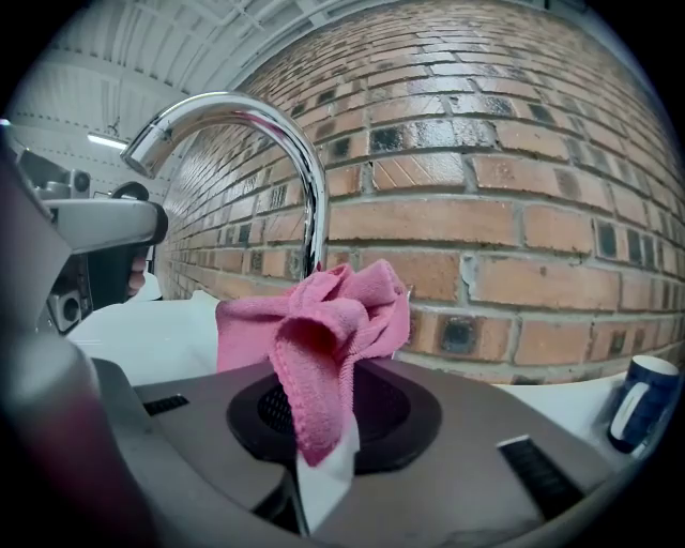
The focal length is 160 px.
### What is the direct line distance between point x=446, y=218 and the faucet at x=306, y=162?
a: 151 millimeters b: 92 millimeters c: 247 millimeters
a: 151 millimeters

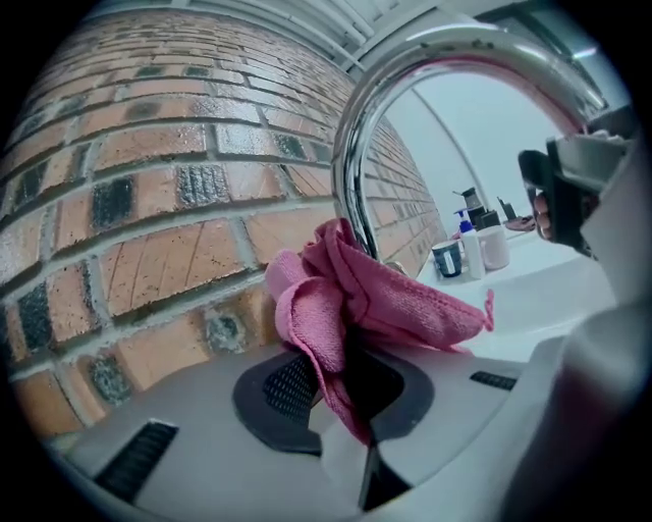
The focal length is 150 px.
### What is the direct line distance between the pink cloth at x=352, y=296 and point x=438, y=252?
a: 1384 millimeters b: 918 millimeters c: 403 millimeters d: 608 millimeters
c: 403 millimeters

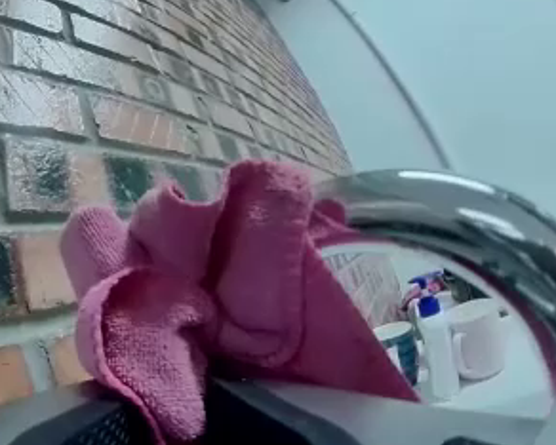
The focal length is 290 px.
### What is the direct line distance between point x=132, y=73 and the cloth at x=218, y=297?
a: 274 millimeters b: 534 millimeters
a: 274 millimeters

